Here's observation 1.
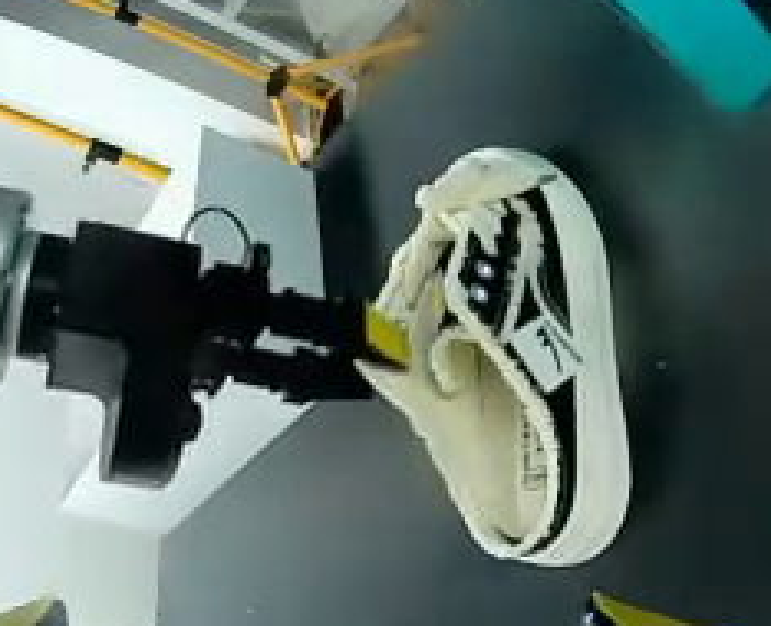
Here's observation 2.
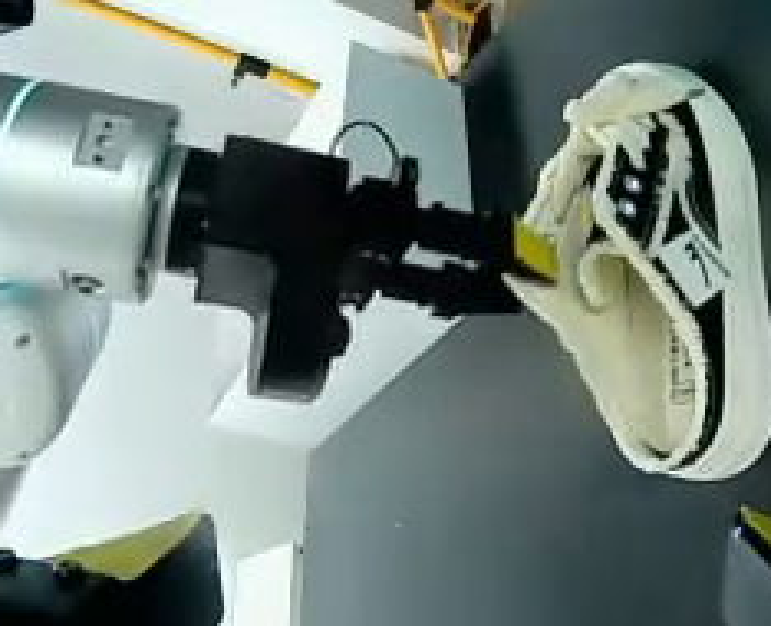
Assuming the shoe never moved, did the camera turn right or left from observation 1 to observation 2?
Left.
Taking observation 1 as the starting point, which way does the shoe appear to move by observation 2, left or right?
Right.
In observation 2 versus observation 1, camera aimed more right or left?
Left.
